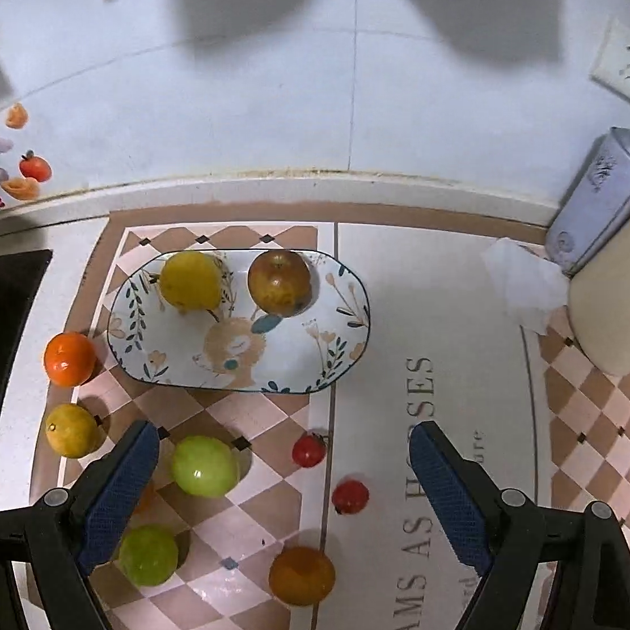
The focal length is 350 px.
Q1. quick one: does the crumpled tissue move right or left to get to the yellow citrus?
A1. left

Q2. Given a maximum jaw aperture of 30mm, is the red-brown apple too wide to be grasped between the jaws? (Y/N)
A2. Y

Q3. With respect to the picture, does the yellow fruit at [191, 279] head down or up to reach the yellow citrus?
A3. down

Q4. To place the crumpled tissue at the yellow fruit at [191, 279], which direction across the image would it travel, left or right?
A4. left

